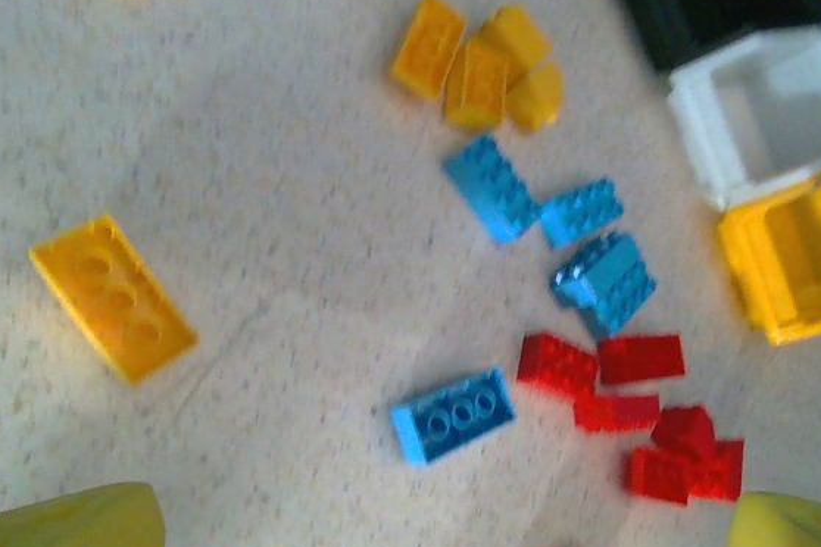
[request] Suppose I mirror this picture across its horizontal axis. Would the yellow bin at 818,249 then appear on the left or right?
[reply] Right
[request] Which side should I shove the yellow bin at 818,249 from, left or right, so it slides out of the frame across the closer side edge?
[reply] Left
